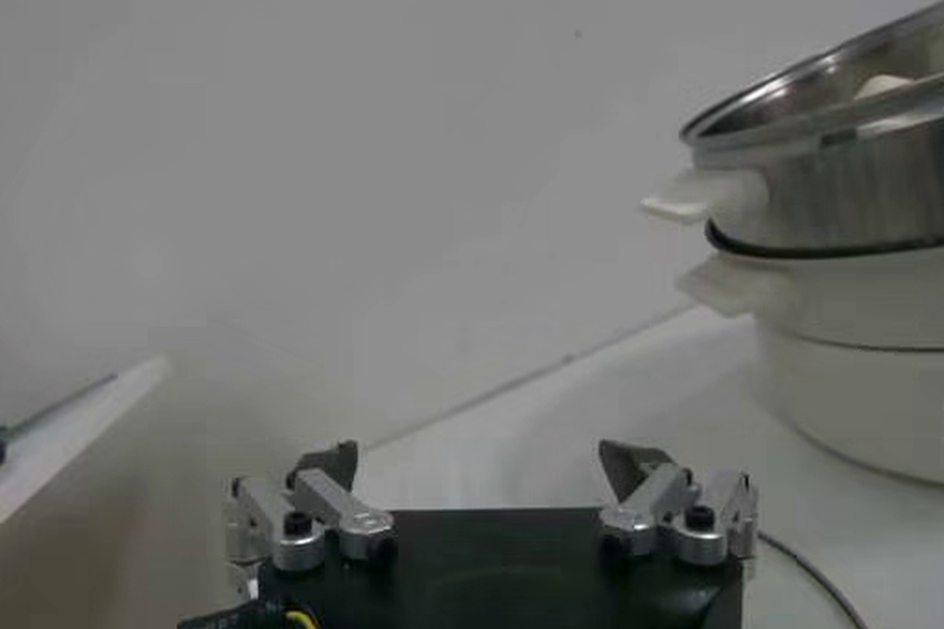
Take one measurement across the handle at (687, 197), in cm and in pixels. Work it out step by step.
True size ≈ 7.0 cm
Edges: (642, 208), (765, 180)
Size in the image = √((765 − 642)² + (208 − 180)²) = 126 px
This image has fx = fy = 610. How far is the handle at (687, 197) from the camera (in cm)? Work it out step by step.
Distance from the camera = focal length × true size / size in the image = 610 × 7.0 / 126 = 33.9 cm
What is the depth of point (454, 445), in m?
0.628
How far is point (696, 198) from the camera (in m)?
0.333
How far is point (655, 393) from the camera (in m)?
0.544
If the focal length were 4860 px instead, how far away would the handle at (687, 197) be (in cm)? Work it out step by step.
Distance from the camera = focal length × true size / size in the image = 4860 × 7.0 / 126 = 270.0 cm
